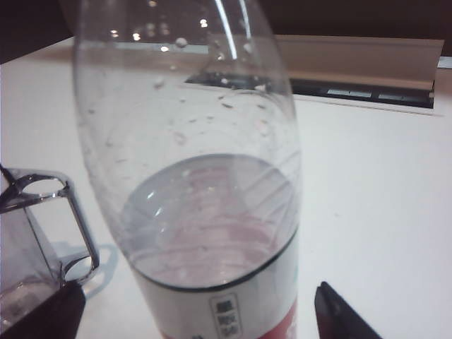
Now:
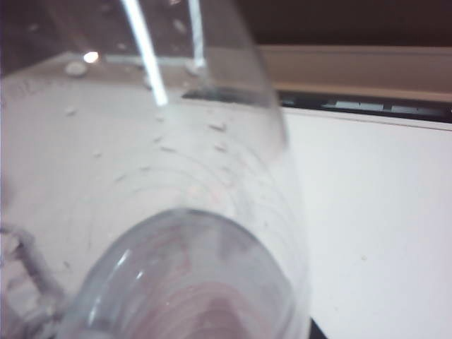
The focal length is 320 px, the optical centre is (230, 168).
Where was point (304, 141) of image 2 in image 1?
[299, 122]
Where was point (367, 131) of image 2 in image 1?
[355, 114]
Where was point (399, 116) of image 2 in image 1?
[384, 101]
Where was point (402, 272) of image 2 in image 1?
[371, 226]
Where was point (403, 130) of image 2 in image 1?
[387, 114]
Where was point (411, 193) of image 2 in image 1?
[387, 166]
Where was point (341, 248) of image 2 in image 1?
[323, 208]
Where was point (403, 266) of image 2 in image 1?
[373, 221]
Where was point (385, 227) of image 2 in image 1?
[361, 192]
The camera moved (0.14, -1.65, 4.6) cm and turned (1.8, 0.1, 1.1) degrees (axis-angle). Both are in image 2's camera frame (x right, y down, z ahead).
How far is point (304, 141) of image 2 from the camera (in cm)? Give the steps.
Same point in image 1: (299, 122)
Lens distortion: small
With the camera's turn undone = (299, 122) rotated by (-1.8, -0.1, -1.1) degrees = (297, 131)
Disparity in y = 131 - 141 = -10 px
Pixels from centre = 131 - 168 = -37 px
Depth = (focal length * move down - pixels from centre * move ahead) / disparity = (320 * (-1.65) - (-37) * 4.6) / (-10) = (-528 - (-170.2)) / (-10) = -357.8 / (-10) = 35.8 cm
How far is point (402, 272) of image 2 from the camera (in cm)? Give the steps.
Same point in image 1: (371, 226)
Lens distortion: small
With the camera's turn undone = (371, 226) rotated by (-1.8, -0.1, -1.1) degrees = (372, 234)
Disparity in y = 234 - 272 = -38 px
Pixels from centre = 234 - 168 = 66 px
Depth = (focal length * move down - pixels from centre * move ahead) / disparity = (320 * (-1.65) - 66 * 4.6) / (-38) = (-528 - 303.6) / (-38) = -831.6 / (-38) = 21.9 cm
